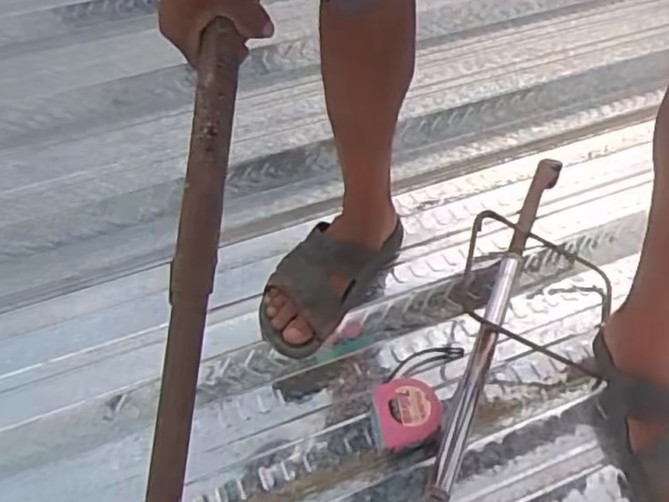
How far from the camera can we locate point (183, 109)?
3.672ft

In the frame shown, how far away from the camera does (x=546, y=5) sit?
1422 millimetres

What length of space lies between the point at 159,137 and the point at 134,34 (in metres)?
0.363

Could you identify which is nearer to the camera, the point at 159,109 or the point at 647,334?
the point at 647,334

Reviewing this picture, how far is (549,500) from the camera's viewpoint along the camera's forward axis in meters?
0.663

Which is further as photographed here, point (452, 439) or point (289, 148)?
point (289, 148)

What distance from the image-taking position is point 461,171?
106.2 cm

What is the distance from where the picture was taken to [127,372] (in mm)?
776

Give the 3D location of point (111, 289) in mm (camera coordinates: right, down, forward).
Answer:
(-320, 55, 876)

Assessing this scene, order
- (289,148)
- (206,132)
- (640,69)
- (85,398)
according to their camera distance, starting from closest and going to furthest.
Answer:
(206,132) < (85,398) < (289,148) < (640,69)

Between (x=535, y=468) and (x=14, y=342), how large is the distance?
68.5cm

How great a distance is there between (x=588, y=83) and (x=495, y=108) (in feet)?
0.694

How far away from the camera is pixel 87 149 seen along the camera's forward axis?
1.076 metres

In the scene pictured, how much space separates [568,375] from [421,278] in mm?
227

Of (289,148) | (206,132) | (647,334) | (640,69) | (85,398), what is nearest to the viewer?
(206,132)

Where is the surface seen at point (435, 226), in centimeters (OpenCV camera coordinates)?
(14.9, -3.6, 91.3)

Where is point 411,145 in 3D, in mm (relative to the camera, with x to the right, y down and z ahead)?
(137, -187, 1090)

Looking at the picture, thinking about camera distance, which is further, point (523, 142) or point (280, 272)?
point (523, 142)

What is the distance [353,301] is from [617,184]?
47.4 cm

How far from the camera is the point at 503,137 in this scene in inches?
44.27

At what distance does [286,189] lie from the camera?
1.031 m

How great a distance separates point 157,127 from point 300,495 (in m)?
0.702

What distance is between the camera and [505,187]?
1.008m
